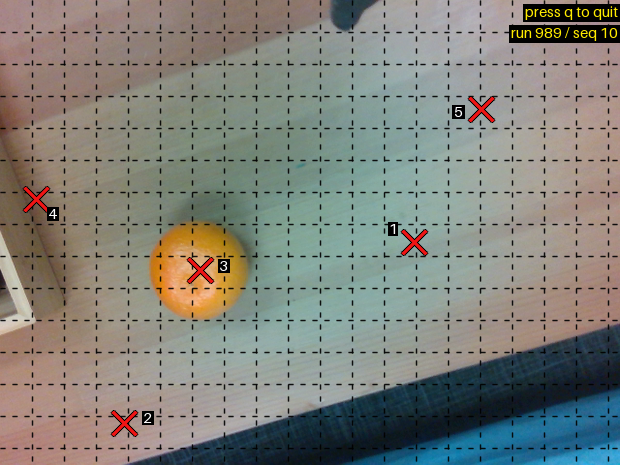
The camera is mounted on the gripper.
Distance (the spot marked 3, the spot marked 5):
174 millimetres
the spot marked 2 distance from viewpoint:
357 millimetres
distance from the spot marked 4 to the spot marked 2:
143 millimetres
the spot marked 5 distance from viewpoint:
321 millimetres
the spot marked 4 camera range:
343 millimetres
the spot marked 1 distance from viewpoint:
333 millimetres
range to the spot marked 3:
302 millimetres
